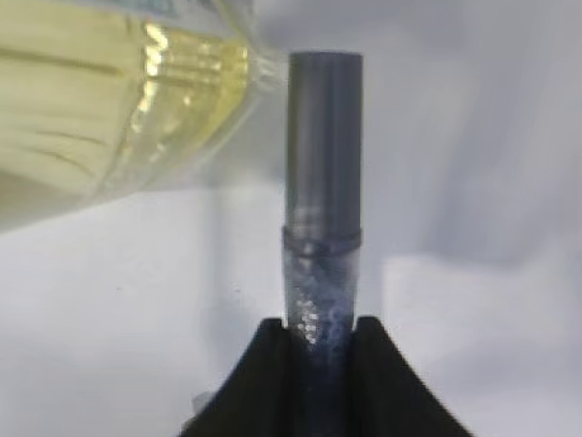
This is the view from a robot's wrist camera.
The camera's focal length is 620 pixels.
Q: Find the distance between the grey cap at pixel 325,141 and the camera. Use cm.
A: 10.1
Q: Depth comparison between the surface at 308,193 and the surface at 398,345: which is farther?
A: surface at 398,345
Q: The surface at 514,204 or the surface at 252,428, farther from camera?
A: surface at 514,204
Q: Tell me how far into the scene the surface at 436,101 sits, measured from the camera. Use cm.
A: 15.6
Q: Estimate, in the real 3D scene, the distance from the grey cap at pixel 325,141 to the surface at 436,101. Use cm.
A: 6.5
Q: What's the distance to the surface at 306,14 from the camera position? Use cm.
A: 16.0
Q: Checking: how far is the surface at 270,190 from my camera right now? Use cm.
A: 17.2
